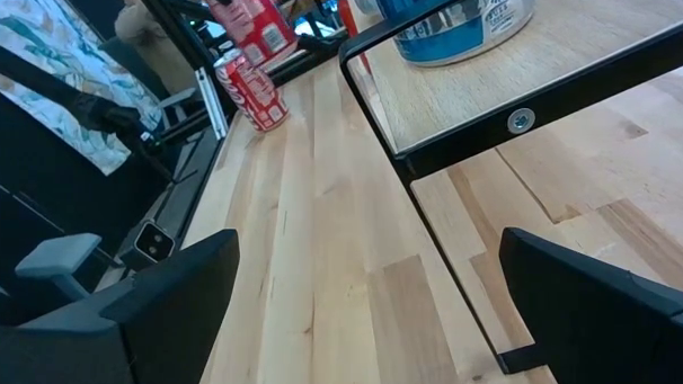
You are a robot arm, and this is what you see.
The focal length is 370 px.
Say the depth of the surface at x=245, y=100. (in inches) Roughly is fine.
23 inches
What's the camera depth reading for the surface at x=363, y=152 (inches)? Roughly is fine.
16 inches
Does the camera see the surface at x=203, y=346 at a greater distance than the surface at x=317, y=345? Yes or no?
No
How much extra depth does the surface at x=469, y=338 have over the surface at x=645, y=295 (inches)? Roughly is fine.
6 inches
